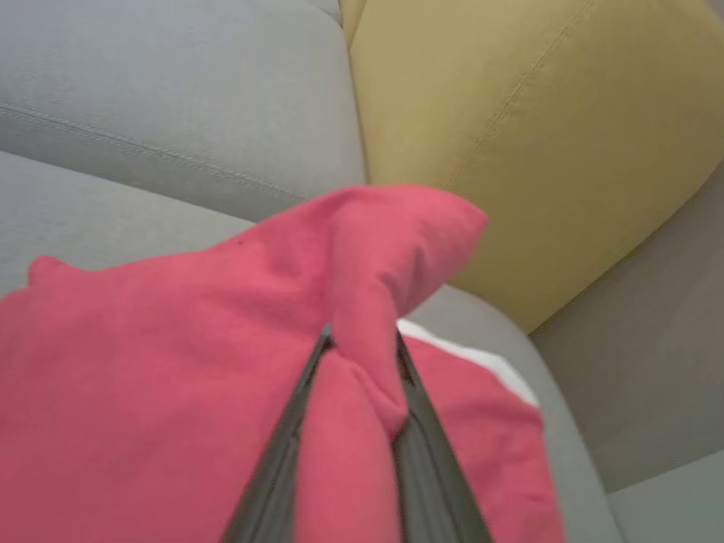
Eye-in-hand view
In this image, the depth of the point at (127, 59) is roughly 48.2 centimeters.
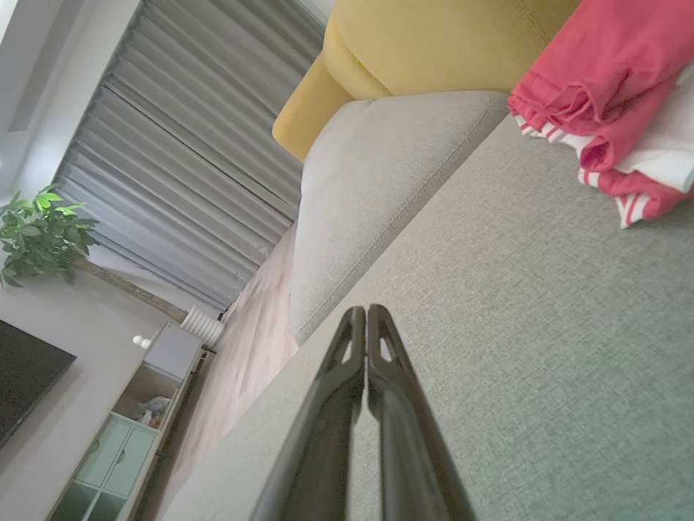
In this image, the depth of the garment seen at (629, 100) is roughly 16.2 centimeters.
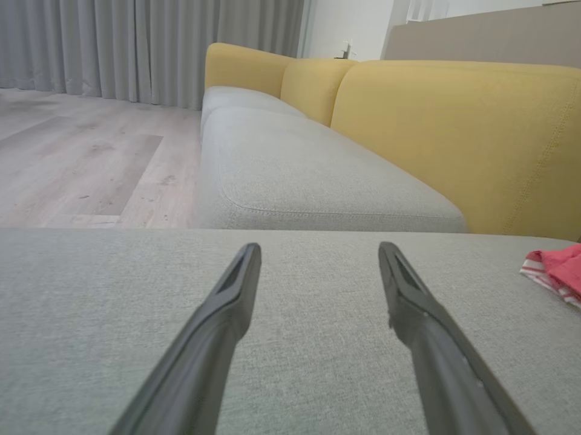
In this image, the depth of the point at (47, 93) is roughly 282.9 centimeters.
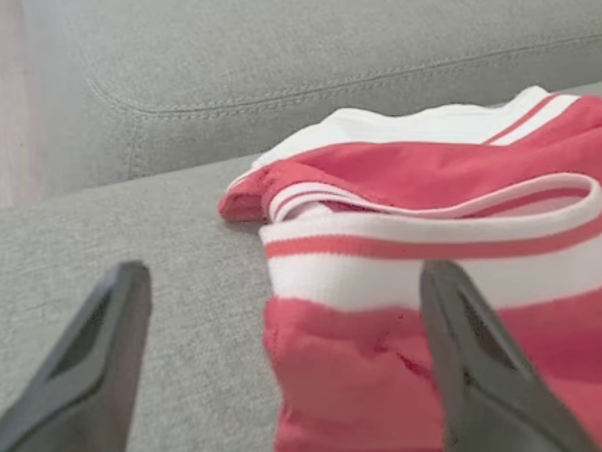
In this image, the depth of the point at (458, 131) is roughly 29.7 centimeters.
